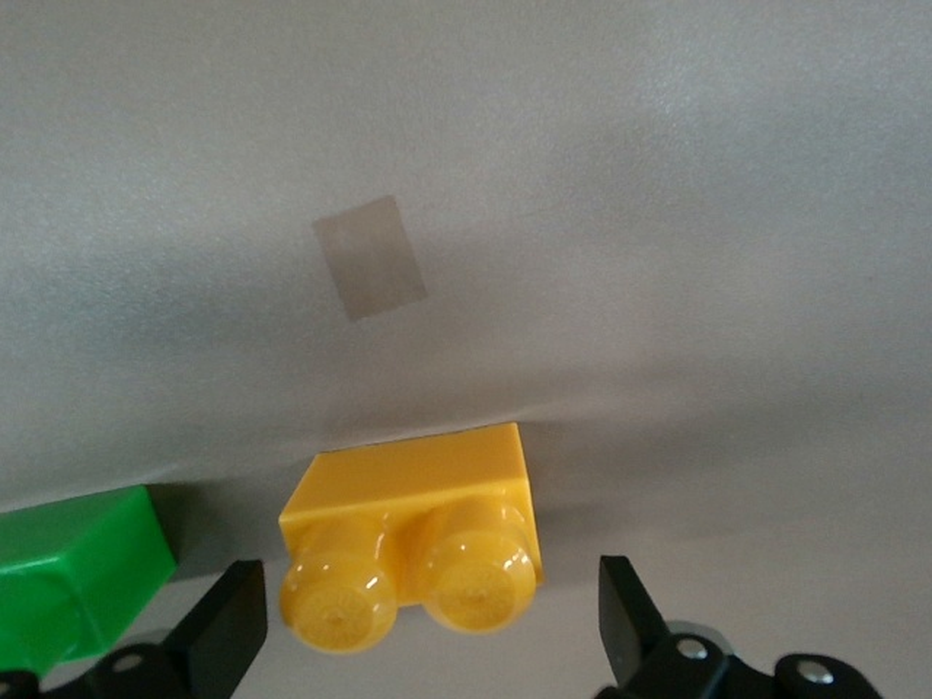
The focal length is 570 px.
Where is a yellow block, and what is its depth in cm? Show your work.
Position in the image: (393, 524)
Edge pixels: (292, 559), (533, 522)
Apparent size = √((533 − 292)² + (559 − 522)²) = 244 px
Actual size ≈ 5.7 cm
Depth = focal length × actual size ÷ apparent size = 570 × 5.7 ÷ 244 = 13.3 cm
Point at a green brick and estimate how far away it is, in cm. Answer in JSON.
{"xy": [85, 561], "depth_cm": 14.4}
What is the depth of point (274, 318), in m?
0.161
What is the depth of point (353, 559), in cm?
12.6
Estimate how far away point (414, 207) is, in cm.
15.4
